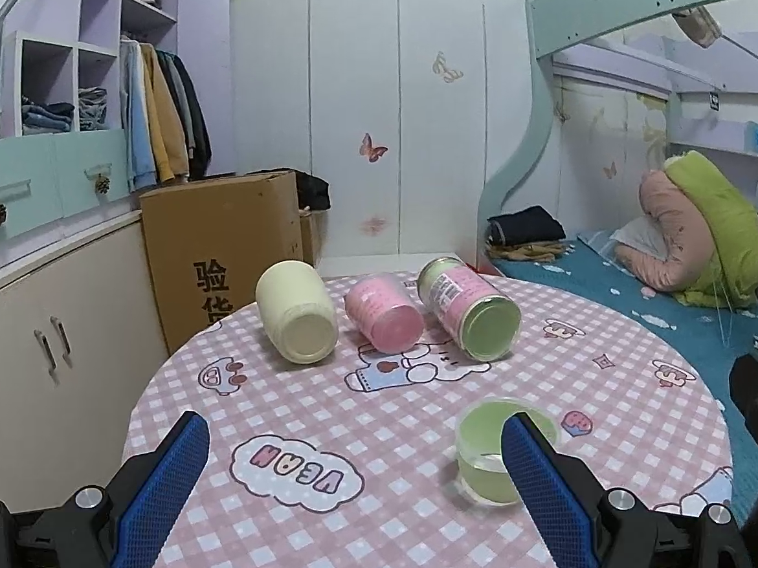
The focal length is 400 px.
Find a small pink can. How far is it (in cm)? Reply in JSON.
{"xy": [378, 303], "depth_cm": 38.3}
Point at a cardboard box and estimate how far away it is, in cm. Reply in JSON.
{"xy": [212, 236], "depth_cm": 109.4}
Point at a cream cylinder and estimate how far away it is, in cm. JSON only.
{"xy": [295, 306], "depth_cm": 35.6}
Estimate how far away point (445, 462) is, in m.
0.253
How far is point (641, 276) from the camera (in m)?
1.302
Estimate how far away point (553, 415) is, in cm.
28.5
